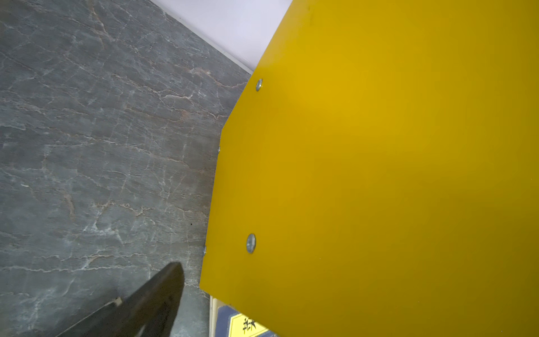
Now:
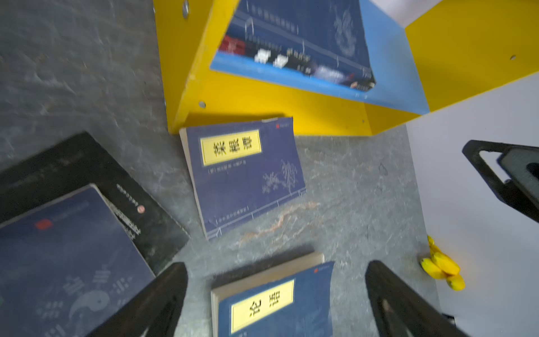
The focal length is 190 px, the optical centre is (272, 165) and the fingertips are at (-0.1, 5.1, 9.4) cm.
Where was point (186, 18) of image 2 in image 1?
[248, 248]
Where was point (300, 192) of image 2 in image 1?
out of view
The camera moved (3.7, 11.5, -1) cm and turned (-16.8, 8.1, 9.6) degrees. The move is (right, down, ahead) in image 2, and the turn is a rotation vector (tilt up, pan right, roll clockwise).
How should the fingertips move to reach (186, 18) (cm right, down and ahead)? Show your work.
In image 1: (248, 248)
Lens distortion: small, but non-square pixels can throw off triangulation
Depth by eye ≈ 13.8 cm
Right of the camera ≈ -6.3 cm
Down from the camera ≈ -10.0 cm
From the fingertips = (right, down, depth) − fingertips = (-6.3, -10.0, 13.8) − (-0.1, 5.1, 9.4) = (-6.2, -15.1, 4.4) cm
Between the fingers? no
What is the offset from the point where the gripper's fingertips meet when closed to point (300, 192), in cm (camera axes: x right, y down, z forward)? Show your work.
In image 1: out of view, so can't triangulate
Depth by eye ≈ 33.5 cm
Right of the camera ≈ 4.9 cm
Down from the camera ≈ 4.3 cm
From the fingertips = (right, down, depth) − fingertips = (4.9, 4.3, 33.5) − (-0.1, 5.1, 9.4) = (5.0, -0.8, 24.1) cm
Between the fingers? no
